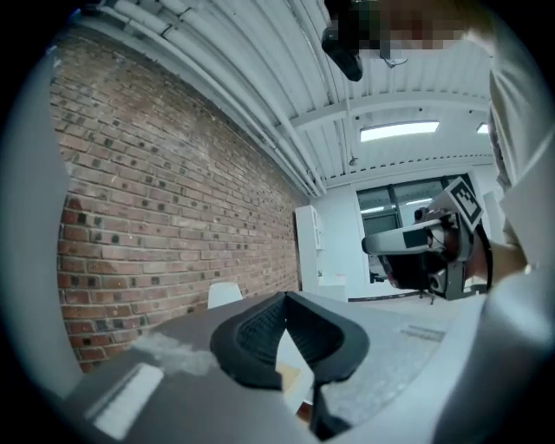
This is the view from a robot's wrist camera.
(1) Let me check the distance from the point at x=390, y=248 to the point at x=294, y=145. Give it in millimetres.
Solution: approx. 1950 millimetres
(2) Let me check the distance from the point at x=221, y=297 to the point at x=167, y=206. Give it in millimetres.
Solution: approx. 531 millimetres
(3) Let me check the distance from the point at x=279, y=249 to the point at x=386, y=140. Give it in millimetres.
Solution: approx. 2499 millimetres
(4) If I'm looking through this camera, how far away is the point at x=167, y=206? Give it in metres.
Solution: approx. 0.547 metres
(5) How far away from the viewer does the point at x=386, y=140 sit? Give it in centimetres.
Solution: approx. 162.5 centimetres
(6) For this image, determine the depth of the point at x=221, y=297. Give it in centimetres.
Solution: approx. 54.5 centimetres
